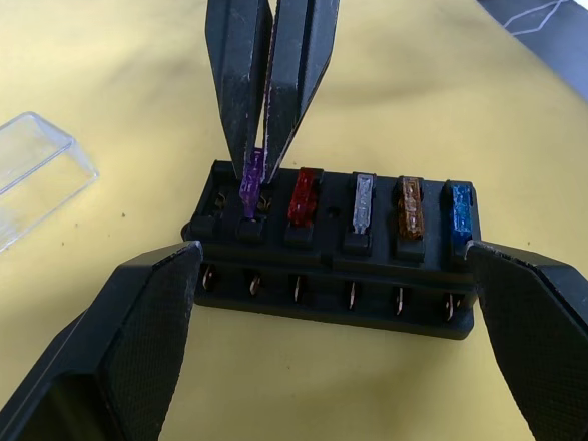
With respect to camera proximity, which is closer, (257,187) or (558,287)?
(558,287)

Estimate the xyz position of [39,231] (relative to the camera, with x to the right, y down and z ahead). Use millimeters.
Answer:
(-107, 4, 164)

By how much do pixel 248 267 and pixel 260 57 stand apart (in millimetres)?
62

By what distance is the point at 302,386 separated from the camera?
0.399ft

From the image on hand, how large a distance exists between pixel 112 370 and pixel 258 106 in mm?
82

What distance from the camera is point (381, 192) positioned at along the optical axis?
0.130 meters

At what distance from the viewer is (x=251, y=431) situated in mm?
113

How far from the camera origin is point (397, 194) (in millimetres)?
128

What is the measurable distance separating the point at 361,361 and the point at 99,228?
0.383 ft

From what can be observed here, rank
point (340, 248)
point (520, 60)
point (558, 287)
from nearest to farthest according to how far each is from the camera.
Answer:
point (558, 287) → point (340, 248) → point (520, 60)

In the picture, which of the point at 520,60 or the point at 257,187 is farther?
the point at 520,60

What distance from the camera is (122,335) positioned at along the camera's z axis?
6.1cm

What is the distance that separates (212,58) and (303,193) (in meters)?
0.047

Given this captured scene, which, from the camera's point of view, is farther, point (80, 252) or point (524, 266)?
point (80, 252)

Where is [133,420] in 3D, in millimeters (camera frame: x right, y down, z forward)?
(-26, 32, 63)

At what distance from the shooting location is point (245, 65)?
0.106 meters

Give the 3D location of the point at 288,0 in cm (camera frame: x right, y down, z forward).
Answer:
(-0.1, -5.7, 10.3)

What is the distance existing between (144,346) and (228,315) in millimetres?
71

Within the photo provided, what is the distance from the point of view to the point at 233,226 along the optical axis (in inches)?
4.94

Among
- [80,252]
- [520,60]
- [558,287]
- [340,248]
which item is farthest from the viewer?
[520,60]

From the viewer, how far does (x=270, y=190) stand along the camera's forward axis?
132mm

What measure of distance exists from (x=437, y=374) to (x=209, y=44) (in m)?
0.118

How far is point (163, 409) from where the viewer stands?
76 mm
